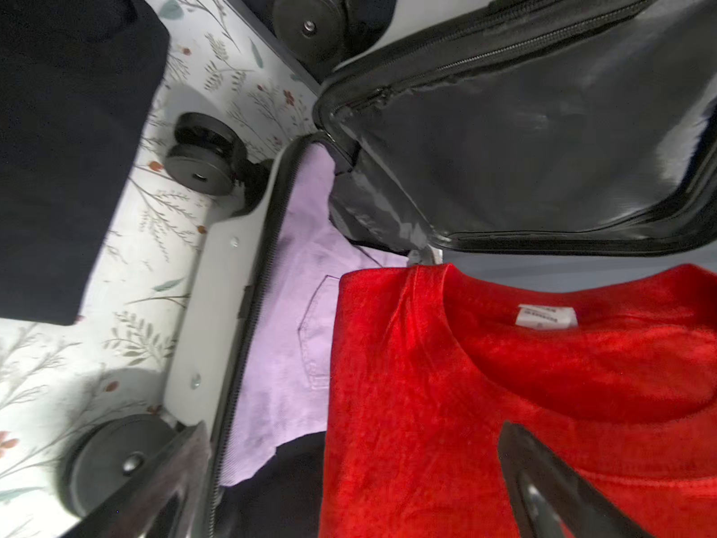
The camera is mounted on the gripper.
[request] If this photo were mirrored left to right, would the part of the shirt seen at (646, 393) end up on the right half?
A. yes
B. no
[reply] B.
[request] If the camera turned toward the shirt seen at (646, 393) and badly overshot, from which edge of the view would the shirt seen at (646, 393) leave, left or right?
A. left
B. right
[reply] A.
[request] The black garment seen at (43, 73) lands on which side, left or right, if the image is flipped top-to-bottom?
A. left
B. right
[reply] A.
